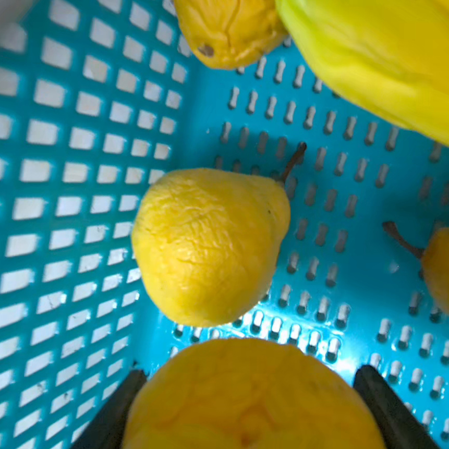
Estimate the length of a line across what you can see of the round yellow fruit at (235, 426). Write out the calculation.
Actual size ≈ 5.0 cm
Opposite edges: (126, 426), (376, 426)
Size in the image = 376 − 126 = 250 px
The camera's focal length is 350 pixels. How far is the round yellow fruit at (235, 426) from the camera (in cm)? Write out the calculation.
Distance = focal length × actual size ÷ size in the image = 350 × 5.0 ÷ 250 = 7.0 cm
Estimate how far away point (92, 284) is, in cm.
13.4
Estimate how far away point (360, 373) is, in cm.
9.0
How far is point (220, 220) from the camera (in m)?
0.116
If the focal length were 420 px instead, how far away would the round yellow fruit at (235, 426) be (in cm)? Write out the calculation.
Distance = focal length × actual size ÷ size in the image = 420 × 5.0 ÷ 250 = 8.4 cm
